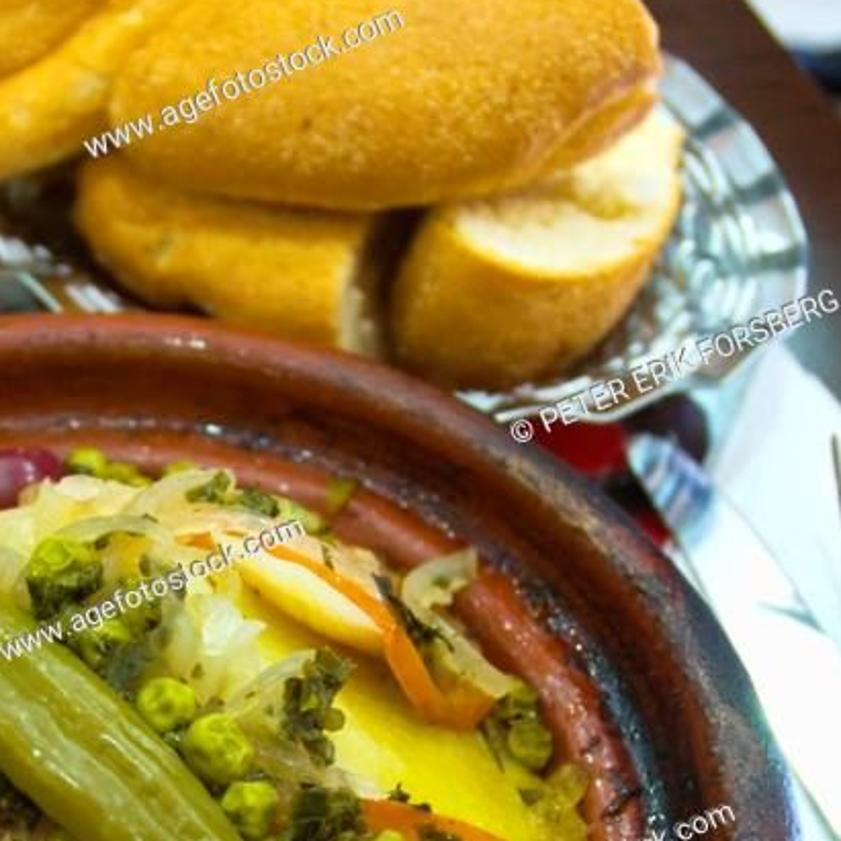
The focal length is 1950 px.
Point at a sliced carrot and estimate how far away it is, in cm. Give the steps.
Pixel: (397, 649)
Edges: (285, 547), (473, 727)
Span in pixels = sqrt((473 - 285)^2 + (727 - 547)^2) = 260 px
Real span: about 4.0 cm
Distance = focal length * real span / span in pixels = 1950 * 4.0 / 260 = 30.0 cm
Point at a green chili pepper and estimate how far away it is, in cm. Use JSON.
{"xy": [86, 770], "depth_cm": 26.4}
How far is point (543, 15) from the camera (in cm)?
36.1
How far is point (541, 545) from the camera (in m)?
0.311
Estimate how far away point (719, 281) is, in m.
0.396
